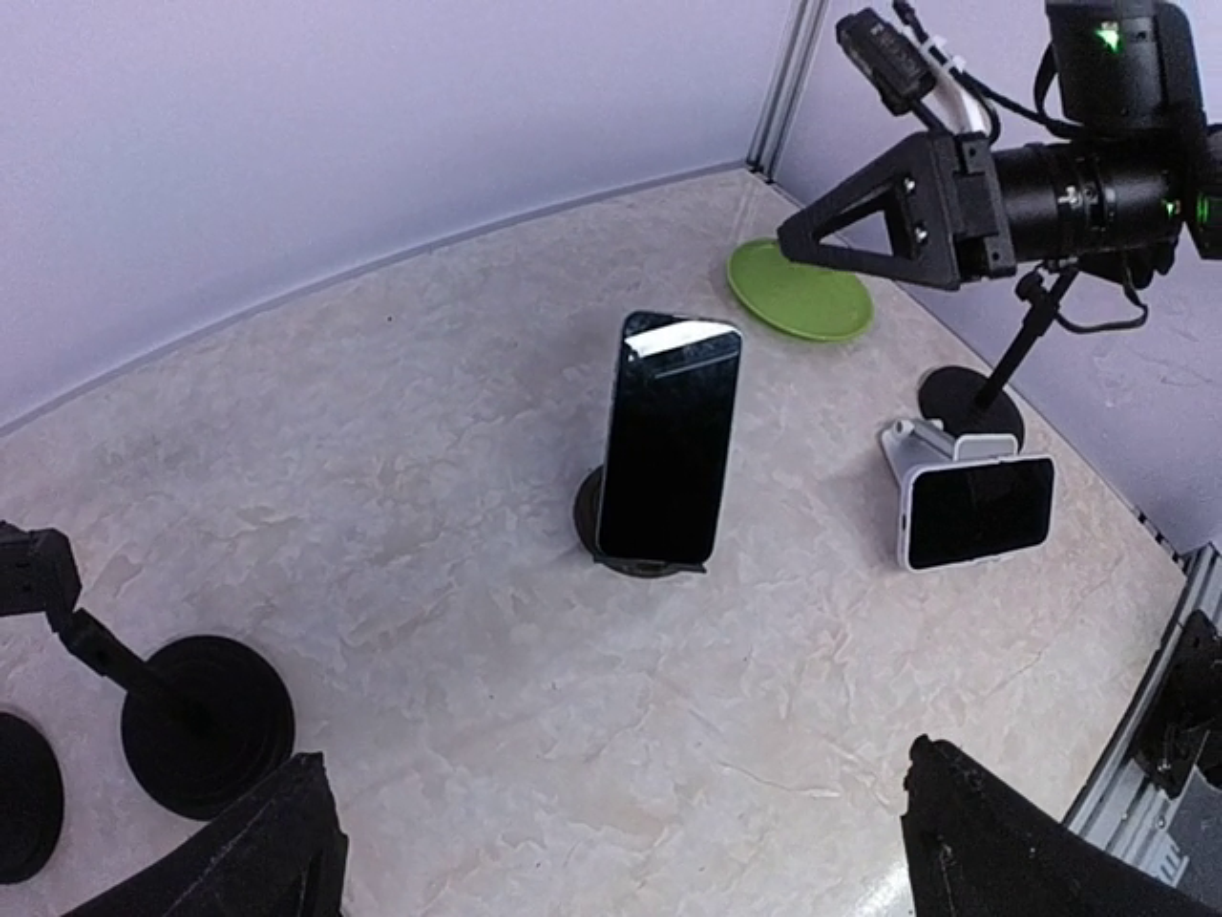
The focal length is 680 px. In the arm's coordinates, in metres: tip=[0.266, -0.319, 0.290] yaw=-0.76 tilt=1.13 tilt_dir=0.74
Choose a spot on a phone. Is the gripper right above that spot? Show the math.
Phone: pixel (676, 377)
Spot straight below the gripper: (540, 879)
Error right in the image ≈ 0.060 m
Error up in the image ≈ 0.253 m
Image right, in the arm's axes = (cos(yaw), sin(yaw)) = (cos(-0.76), sin(-0.76)) = (0.725, -0.689)
Image up, in the arm's axes = (-sin(yaw), cos(yaw)) = (0.689, 0.725)
Move = error right · image right + error up · image up = 0.060 · (0.725, -0.689) + 0.253 · (0.689, 0.725) = (0.218, 0.142) m
Target = tip + move = (0.266, -0.319) + (0.218, 0.142) = (0.484, -0.177) m
Distance to move = √(0.218² + 0.142²) = 0.260 m
Lined up (within 0.02 m)? 0.260 ≥ 0.02, so no
